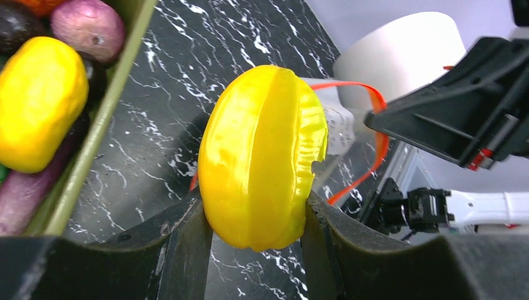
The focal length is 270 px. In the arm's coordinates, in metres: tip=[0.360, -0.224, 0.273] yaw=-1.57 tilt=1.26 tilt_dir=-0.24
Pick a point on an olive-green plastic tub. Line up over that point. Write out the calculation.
Olive-green plastic tub: at (48, 227)
Spot straight below the gripper: (256, 186)
Offset right in the picture: about -0.091 m
Offset up in the picture: about -0.022 m
Picture right, in the arm's axes = (cos(yaw), sin(yaw)) = (cos(-1.57), sin(-1.57)) = (0.001, -1.000)
Picture up, in the arm's axes = (-sin(yaw), cos(yaw)) = (1.000, 0.001)
Move = offset right * picture right + offset up * picture up = -0.091 * (0.001, -1.000) + (-0.022) * (1.000, 0.001) = (-0.022, 0.091) m
Target = tip + move = (0.360, -0.224) + (-0.022, 0.091) = (0.338, -0.133) m
Distance to move = sqrt((-0.022)^2 + 0.091^2) = 0.094 m
Lined up before moving (within 0.02 m)? 0.094 >= 0.02, so no
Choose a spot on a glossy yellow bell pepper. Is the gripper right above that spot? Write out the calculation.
Glossy yellow bell pepper: at (263, 143)
Spot straight below the gripper: (256, 186)
Offset right in the picture: about -0.021 m, ignoring height (the point only appears right of the landing spot because of the viewpoint)
Offset up in the picture: about 0.010 m
Picture right, in the arm's axes = (cos(yaw), sin(yaw)) = (cos(-1.57), sin(-1.57)) = (0.001, -1.000)
Picture up, in the arm's axes = (-sin(yaw), cos(yaw)) = (1.000, 0.001)
Move = offset right * picture right + offset up * picture up = -0.021 * (0.001, -1.000) + 0.010 * (1.000, 0.001) = (0.010, 0.021) m
Target = tip + move = (0.360, -0.224) + (0.010, 0.021) = (0.370, -0.203) m
Distance to move = sqrt(0.010^2 + 0.021^2) = 0.023 m
Lined up (within 0.02 m)? 0.023 >= 0.02, so no
